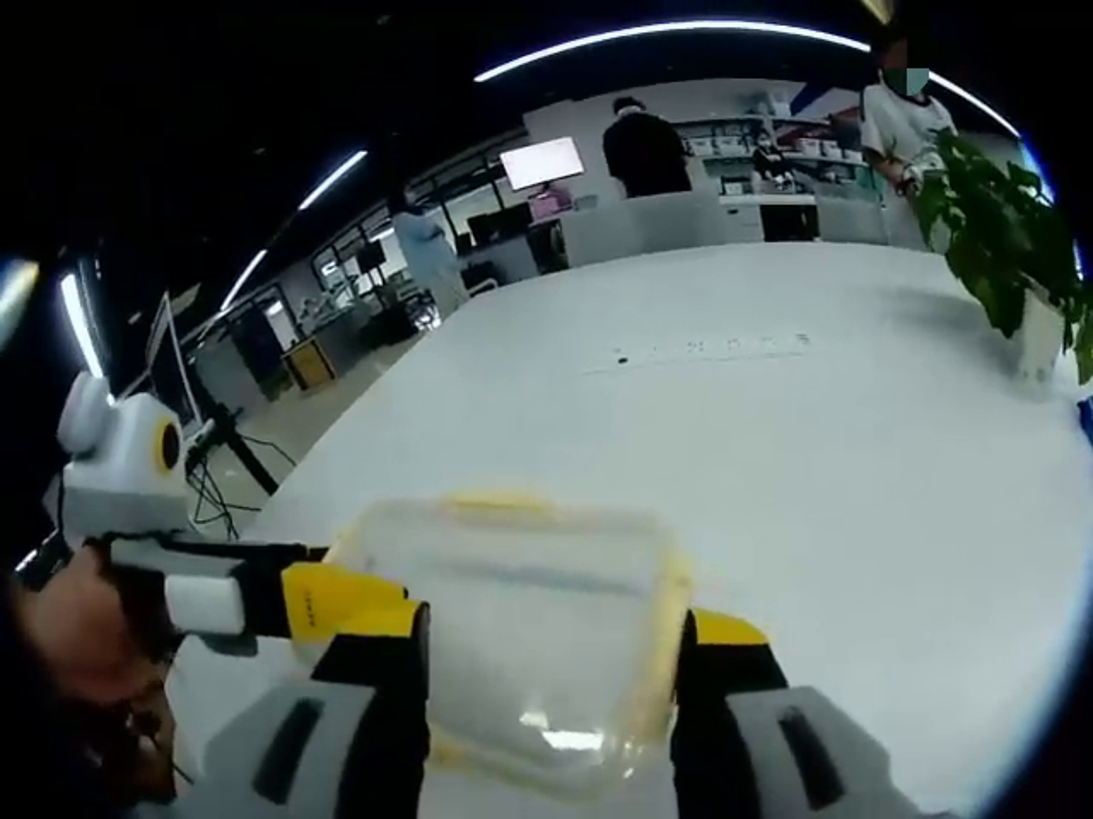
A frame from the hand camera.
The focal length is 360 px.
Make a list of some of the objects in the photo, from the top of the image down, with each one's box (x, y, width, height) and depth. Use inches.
- computer monitor: [500, 138, 84, 53]; 86.2 in
- computer monitor: [468, 203, 65, 44]; 154.3 in
- computer monitor: [355, 242, 31, 29]; 144.8 in

